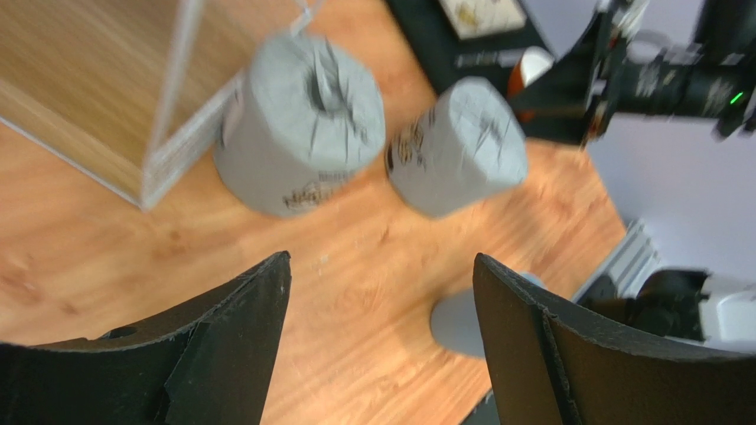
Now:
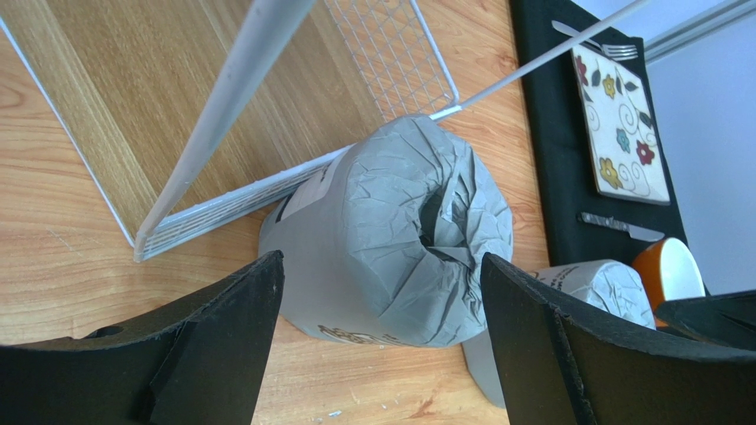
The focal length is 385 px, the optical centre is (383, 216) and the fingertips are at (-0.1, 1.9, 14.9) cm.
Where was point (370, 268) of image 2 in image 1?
[291, 137]
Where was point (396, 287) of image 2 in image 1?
[310, 141]
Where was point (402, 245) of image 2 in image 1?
[304, 116]
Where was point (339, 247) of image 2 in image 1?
[267, 135]
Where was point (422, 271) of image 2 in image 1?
[322, 125]
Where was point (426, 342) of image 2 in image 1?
[344, 164]
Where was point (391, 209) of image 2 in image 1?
[288, 98]
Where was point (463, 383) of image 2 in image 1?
[406, 211]
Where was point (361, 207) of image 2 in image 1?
[269, 104]
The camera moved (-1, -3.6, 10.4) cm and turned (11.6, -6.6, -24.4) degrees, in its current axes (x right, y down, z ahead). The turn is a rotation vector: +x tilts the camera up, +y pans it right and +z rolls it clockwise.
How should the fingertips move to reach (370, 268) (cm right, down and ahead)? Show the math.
Match in image 1: (291, 137)
Lens distortion: small
With the camera's turn undone = (291, 137) rotated by (-11.6, 6.6, 24.4) degrees = (360, 194)
Disparity in y = 194 - 268 = -74 px
Pixels from centre = 194 - 216 = -22 px
Depth = (focal length * move down - pixels from centre * move ahead) / disparity = (385 * (-3.6) - (-22) * 10.4) / (-74) = (-1386 - (-228.8)) / (-74) = -1157.2 / (-74) = 15.6 cm
Right of the camera = (x - centre x) * depth / focal length = (370 - 383) * 15.6 / 385 = -0.5 cm
Down from the camera = (y - centre y) * depth / focal length = (268 - 216) * 15.6 / 385 = 2.1 cm
From the fingertips = (right, down, depth) - fingertips = (-0.5, 2.1, 15.6) - (-0.1, 1.9, 14.9) = (-0.4, 0.2, 0.7) cm
Between the fingers? yes
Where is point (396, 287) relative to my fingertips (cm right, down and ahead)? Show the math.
Match in image 1: (310, 141)
Lens distortion: small
With the camera's turn undone = (310, 141) rotated by (-11.6, 6.6, 24.4) degrees = (375, 205)
Disparity in y = 205 - 287 = -82 px
Pixels from centre = 205 - 216 = -11 px
Depth = (focal length * move down - pixels from centre * move ahead) / disparity = (385 * (-3.6) - (-11) * 10.4) / (-82) = (-1386 - (-114.4)) / (-82) = -1271.6 / (-82) = 15.5 cm
Right of the camera = (x - centre x) * depth / focal length = (396 - 383) * 15.5 / 385 = 0.5 cm
Down from the camera = (y - centre y) * depth / focal length = (287 - 216) * 15.5 / 385 = 2.9 cm
From the fingertips = (right, down, depth) - fingertips = (0.5, 2.9, 15.5) - (-0.1, 1.9, 14.9) = (0.6, 1.0, 0.6) cm
Between the fingers? maybe
